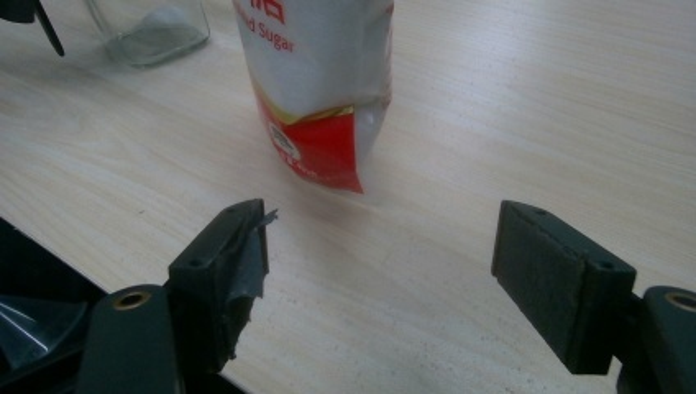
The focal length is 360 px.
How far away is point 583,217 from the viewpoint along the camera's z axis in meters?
0.189

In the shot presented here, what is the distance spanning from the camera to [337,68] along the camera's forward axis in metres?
0.127

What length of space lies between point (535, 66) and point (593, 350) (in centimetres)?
27.0

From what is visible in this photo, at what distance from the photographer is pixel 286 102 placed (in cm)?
14.7

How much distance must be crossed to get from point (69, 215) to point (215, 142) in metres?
0.087

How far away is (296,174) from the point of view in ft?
0.684

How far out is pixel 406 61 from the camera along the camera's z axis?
28.3 centimetres

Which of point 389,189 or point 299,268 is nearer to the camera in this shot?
point 299,268

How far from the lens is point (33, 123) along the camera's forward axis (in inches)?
9.37

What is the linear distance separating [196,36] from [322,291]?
0.258 m

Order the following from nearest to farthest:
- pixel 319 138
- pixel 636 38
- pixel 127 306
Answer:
pixel 127 306 < pixel 319 138 < pixel 636 38

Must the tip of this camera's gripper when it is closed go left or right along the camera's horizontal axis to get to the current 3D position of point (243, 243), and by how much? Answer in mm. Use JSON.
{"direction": "left", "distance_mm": 32}

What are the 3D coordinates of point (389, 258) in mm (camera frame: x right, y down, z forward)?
(21, 30, 174)

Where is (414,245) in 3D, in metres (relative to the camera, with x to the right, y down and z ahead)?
(0.034, 0.024, 0.179)

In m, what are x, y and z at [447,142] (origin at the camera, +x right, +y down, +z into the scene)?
(0.063, -0.035, 0.225)

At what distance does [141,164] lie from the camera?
0.214 m

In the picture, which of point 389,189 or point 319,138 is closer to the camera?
point 319,138

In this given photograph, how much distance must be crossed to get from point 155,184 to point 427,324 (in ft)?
0.543

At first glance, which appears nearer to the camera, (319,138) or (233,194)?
(319,138)

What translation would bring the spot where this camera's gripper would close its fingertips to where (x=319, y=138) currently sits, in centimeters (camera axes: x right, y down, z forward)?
(-2.1, -3.2, 4.4)

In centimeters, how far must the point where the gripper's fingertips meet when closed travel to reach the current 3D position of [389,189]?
9.1

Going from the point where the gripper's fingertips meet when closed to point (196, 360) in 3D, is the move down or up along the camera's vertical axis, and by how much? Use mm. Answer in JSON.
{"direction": "down", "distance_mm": 25}

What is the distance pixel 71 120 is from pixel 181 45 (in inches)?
4.21

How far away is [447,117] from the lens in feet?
0.788

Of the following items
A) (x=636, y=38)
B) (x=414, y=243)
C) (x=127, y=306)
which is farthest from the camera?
(x=636, y=38)

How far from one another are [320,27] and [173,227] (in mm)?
129

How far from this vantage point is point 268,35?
13.2 cm
